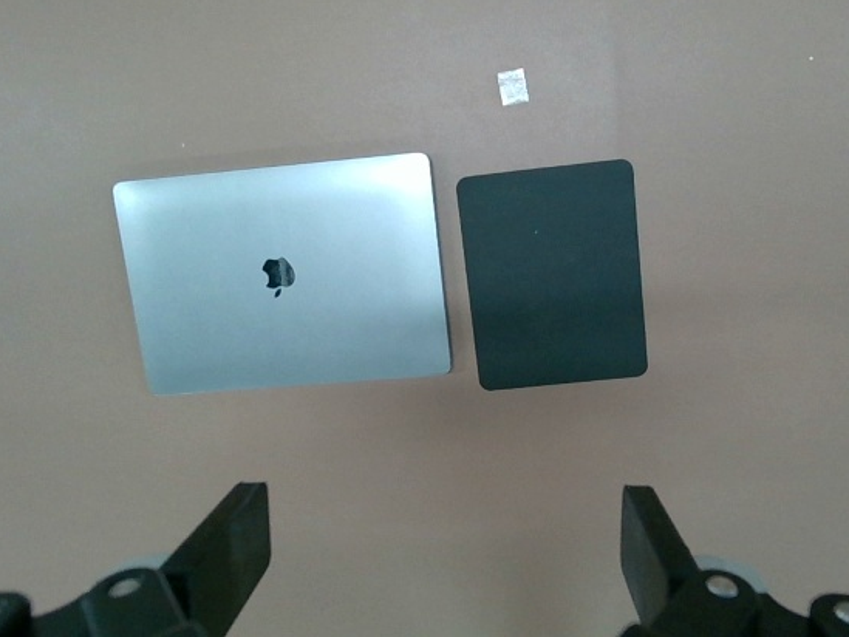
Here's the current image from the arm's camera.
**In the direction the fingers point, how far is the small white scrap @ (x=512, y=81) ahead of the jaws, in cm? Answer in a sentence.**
Moving straight along its axis, the tool tip reaches the level of the small white scrap @ (x=512, y=81) after 39.2 cm.

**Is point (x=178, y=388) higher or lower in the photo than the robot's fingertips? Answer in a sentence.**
Point (x=178, y=388) is higher in the photo.

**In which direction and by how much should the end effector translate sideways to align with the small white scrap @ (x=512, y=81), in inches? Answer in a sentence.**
Lining my fingers up with the small white scrap @ (x=512, y=81) takes a sideways move of 1.4 in right.

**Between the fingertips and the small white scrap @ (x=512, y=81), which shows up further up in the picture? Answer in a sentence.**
The small white scrap @ (x=512, y=81) is further up in the picture.

